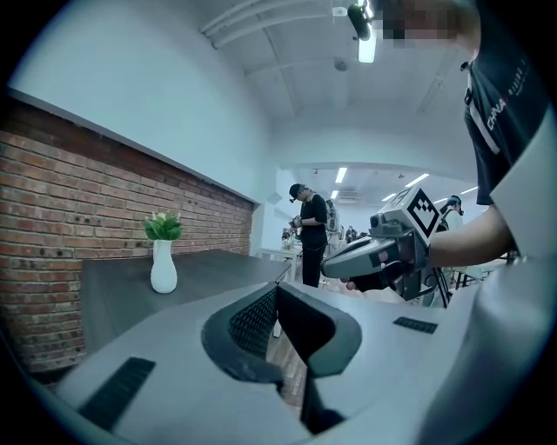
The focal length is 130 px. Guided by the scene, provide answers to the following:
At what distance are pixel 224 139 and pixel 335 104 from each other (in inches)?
84.01

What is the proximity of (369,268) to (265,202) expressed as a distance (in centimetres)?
201.5

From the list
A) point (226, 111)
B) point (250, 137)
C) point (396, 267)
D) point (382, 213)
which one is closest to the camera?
point (396, 267)

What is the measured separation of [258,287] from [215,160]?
129.5 centimetres

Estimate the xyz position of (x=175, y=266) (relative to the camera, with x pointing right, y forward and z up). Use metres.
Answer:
(-0.621, 0.652, -0.288)

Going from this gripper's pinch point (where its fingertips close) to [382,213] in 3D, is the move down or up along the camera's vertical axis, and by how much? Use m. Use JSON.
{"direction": "up", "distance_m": 0.063}

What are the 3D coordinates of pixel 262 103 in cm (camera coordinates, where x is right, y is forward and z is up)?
(-26.8, 183.6, 200.7)

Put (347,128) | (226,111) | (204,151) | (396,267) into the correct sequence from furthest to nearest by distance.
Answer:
1. (347,128)
2. (226,111)
3. (204,151)
4. (396,267)

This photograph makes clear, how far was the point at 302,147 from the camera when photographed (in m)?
2.043

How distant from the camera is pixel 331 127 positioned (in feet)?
6.255

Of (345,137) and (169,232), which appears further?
(345,137)

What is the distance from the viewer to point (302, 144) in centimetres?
204.6

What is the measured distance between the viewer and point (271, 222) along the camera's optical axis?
227.1cm

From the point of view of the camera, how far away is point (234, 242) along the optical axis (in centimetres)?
165.8

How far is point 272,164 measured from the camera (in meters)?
2.157

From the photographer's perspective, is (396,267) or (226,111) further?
(226,111)

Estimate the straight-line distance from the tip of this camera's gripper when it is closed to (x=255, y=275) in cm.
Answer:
72.8

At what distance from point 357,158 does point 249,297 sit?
228.8 cm

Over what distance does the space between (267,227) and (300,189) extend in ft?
2.690

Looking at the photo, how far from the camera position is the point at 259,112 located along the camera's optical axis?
1.799 meters

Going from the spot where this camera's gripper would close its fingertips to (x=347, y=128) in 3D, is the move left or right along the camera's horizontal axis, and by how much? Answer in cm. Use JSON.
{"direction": "right", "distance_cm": 117.6}

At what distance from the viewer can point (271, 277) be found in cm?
75.4

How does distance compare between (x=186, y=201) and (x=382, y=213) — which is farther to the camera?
(x=186, y=201)

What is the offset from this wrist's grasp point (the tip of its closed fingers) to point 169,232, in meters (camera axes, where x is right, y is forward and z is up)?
(-0.409, 0.294, 0.004)

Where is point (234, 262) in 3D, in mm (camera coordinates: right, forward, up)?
(-344, 986, -342)

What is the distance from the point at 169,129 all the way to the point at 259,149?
4.823ft

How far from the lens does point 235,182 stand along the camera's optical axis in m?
1.413
